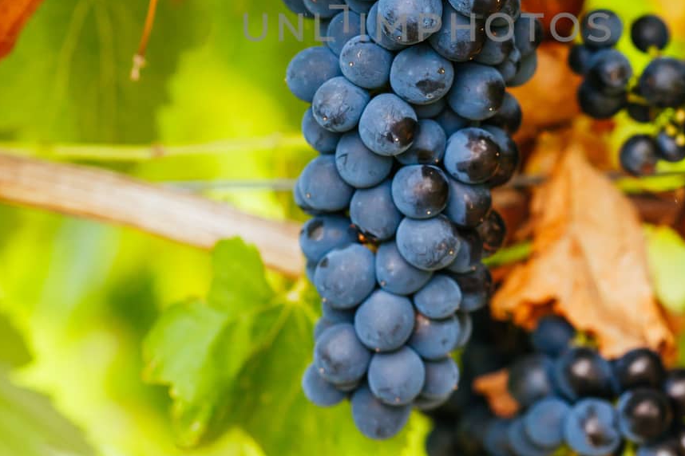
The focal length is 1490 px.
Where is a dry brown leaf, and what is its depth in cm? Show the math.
Position in the image: (587, 263)
Edges: (551, 174), (623, 350)
Apparent span = √((623 - 551)² + (350 - 174)²) = 190 px
True span ≈ 5.1 cm
Distance = focal length · true span / apparent span = 1490 · 5.1 / 190 = 40.0 cm
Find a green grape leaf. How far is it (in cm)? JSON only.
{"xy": [259, 384], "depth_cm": 39.7}
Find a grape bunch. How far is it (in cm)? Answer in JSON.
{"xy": [391, 73], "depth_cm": 32.4}
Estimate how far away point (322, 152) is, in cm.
34.3
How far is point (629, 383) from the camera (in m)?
0.389
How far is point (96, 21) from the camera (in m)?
0.466
